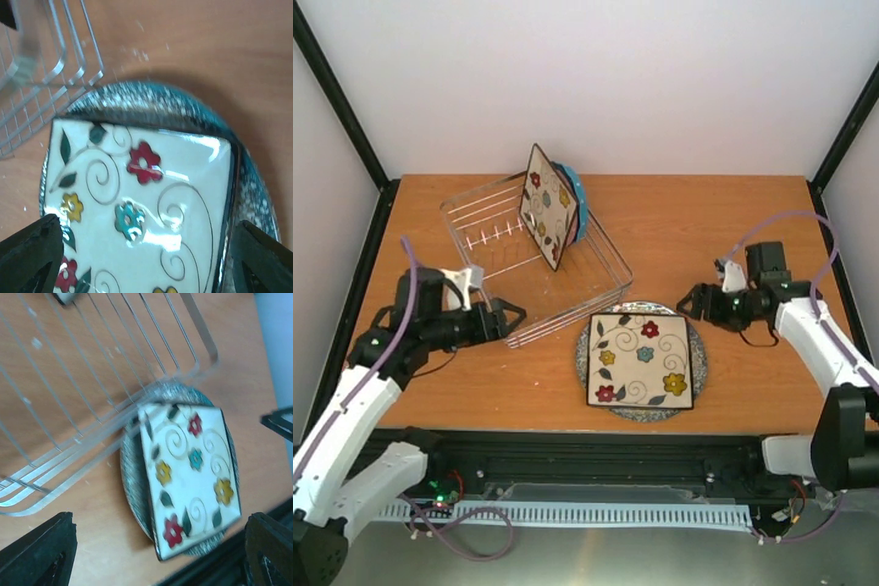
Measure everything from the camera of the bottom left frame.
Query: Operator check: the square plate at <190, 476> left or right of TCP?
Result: right
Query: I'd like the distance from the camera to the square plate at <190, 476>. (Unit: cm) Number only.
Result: 38
